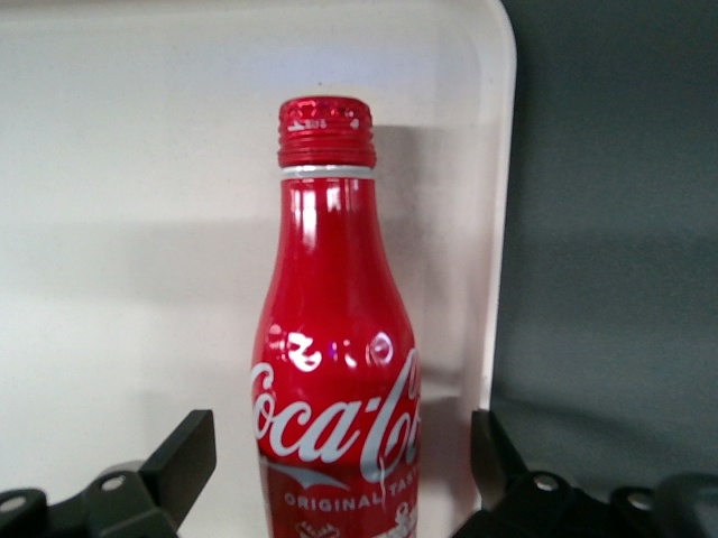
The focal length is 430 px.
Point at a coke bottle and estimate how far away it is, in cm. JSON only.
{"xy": [334, 363], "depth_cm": 12.0}
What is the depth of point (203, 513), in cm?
19.9
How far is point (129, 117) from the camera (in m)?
0.18
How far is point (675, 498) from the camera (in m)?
0.16
